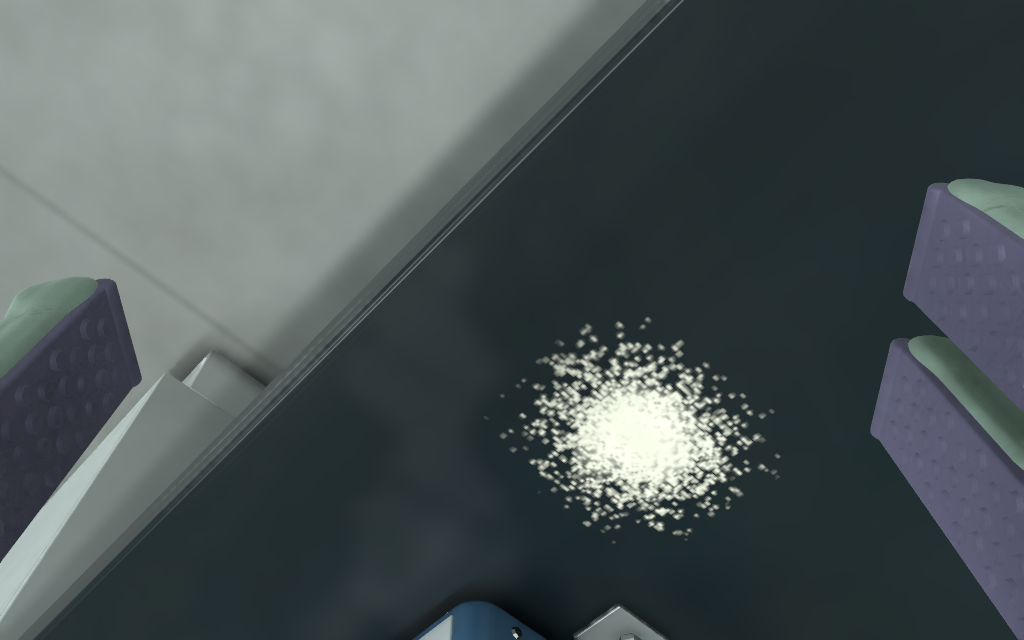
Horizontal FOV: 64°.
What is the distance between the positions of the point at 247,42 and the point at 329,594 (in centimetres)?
89.2

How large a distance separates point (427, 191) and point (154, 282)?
443 millimetres

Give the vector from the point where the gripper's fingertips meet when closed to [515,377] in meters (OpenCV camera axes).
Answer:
(0.001, 0.022, 0.195)

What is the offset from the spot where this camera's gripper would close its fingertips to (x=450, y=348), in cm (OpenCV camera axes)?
(-2.4, 1.1, 18.9)

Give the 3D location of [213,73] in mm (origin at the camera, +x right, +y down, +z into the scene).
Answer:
(-397, -328, 1098)

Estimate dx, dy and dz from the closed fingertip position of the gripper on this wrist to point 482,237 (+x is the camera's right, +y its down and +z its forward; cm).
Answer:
(-1.1, -3.0, 16.6)

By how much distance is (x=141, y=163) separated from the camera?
115.7 centimetres

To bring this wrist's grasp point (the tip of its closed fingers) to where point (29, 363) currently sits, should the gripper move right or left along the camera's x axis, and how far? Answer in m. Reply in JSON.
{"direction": "left", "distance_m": 0.061}

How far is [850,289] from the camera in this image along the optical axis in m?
0.31

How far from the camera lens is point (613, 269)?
30.3 cm

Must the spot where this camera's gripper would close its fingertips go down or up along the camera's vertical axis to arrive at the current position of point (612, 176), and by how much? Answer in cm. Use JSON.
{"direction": "up", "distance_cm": 5.0}

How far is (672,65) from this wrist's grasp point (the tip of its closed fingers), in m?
0.17

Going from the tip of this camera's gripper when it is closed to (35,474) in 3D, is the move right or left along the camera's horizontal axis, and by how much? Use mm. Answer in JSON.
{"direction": "left", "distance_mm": 60}

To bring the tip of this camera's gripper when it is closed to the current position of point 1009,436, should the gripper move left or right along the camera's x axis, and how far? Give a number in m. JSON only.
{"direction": "right", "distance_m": 0.065}

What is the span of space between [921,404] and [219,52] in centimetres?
112.1

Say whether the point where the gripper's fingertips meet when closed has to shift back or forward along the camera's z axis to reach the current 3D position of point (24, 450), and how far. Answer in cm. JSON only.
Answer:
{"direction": "back", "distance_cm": 2.9}

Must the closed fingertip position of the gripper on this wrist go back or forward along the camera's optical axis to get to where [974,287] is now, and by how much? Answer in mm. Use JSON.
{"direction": "back", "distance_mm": 21}

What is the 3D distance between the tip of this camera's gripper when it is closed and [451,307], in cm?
18.1

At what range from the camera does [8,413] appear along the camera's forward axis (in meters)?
0.10

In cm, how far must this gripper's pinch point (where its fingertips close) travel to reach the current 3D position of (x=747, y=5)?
17.9
